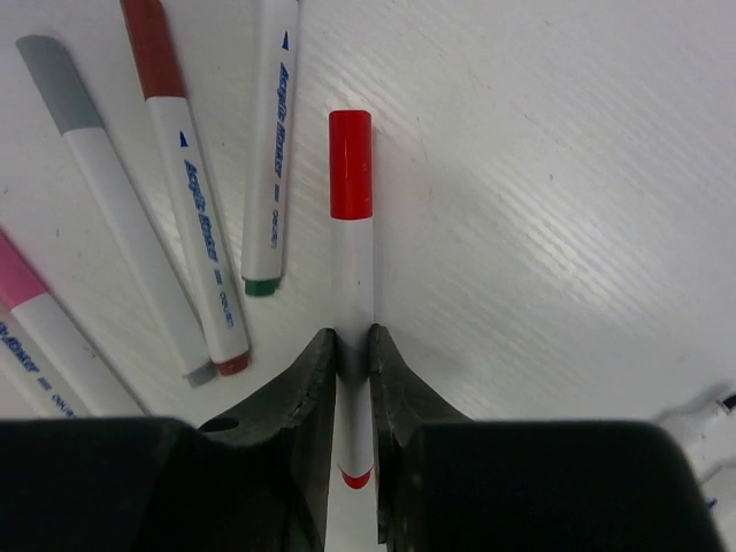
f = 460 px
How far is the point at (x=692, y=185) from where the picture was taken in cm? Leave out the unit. 14.1
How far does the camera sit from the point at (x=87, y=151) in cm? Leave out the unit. 14.3
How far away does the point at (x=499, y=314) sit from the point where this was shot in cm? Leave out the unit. 15.3
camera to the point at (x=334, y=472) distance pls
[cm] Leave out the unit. 16.9
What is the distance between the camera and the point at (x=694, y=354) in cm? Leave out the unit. 15.3
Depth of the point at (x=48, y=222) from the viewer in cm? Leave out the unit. 15.5
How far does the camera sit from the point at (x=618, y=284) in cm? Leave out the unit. 14.9
